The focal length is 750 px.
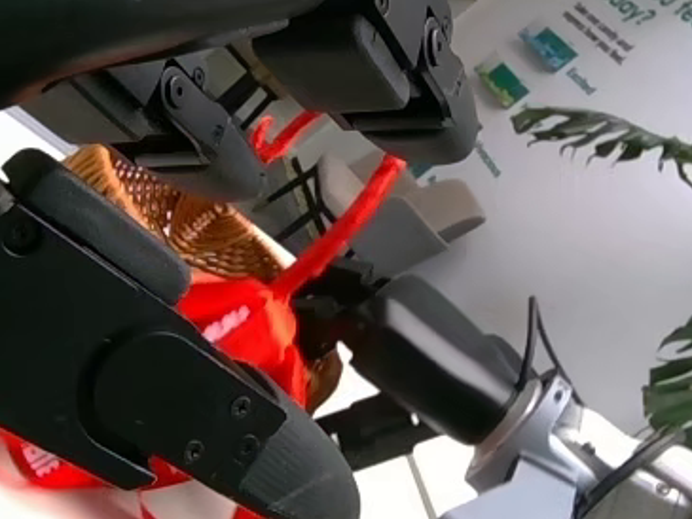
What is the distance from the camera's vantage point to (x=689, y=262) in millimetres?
2840

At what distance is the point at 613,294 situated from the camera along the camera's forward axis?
116.55 inches

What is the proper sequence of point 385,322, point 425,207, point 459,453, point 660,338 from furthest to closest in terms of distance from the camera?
point 425,207
point 660,338
point 459,453
point 385,322

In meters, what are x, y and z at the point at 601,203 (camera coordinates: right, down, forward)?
(1.066, -0.236, 3.152)

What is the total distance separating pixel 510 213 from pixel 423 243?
599mm

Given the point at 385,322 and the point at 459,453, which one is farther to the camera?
the point at 459,453

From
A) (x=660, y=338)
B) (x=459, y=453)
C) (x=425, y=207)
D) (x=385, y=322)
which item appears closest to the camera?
(x=385, y=322)

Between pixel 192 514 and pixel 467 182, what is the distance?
130.90 inches

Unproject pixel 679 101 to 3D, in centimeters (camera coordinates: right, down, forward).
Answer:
(139.2, -66.3, 312.4)

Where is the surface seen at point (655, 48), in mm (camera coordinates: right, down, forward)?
(1368, -938, 3295)

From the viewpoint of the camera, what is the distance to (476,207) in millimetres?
3255

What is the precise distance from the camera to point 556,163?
3356mm

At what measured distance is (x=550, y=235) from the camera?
3230 mm

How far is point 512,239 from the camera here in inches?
131.20

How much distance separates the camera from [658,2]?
338.7 cm

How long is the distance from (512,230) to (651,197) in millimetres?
597

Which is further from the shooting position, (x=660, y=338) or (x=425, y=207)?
(x=425, y=207)

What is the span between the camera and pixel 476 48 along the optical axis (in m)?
3.962

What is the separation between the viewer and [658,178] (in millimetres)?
3045

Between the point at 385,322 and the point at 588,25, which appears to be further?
the point at 588,25

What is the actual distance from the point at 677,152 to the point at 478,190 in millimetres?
1608

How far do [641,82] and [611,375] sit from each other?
1321mm

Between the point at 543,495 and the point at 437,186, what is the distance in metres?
3.111
